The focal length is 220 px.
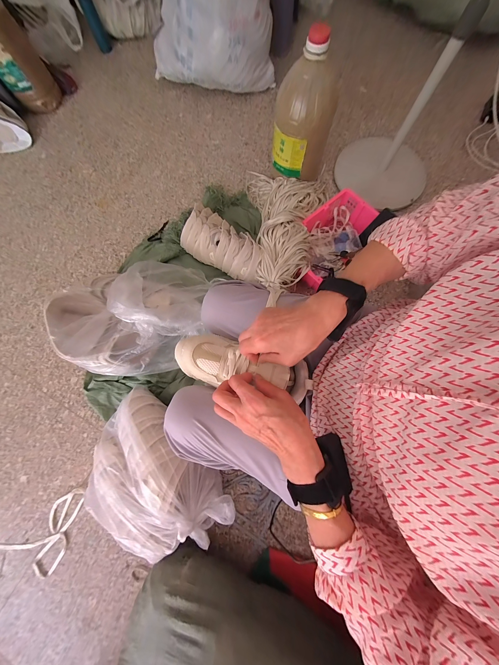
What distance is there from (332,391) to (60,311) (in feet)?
2.407

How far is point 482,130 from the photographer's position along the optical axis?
1.240 metres

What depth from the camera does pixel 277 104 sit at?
721 millimetres

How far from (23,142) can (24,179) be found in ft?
0.570

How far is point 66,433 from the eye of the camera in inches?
29.87

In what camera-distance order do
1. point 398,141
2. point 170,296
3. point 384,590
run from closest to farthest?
point 384,590, point 170,296, point 398,141

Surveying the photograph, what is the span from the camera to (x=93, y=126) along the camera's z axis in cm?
101.6

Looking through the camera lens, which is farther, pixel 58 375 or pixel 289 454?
pixel 58 375

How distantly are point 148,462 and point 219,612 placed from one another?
342 millimetres

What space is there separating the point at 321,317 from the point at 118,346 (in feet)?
1.938

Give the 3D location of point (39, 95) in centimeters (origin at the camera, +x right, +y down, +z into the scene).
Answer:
(-91.9, -103.8, 97.1)

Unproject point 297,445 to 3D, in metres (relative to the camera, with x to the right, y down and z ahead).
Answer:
(0.058, 0.137, 0.268)

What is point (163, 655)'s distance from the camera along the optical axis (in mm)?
444

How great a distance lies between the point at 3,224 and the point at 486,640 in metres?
1.613

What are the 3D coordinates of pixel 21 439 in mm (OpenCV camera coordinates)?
(-776, 364, 757)

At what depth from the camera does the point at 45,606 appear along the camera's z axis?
2.103 feet

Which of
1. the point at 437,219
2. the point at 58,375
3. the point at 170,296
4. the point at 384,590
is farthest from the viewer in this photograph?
the point at 58,375

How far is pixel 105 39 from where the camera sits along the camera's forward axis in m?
1.025

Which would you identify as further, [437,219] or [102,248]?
[102,248]

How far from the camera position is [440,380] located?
20.8 cm

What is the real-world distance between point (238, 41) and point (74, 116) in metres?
0.802

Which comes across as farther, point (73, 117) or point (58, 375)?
point (73, 117)

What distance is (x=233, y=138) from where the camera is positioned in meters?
1.042
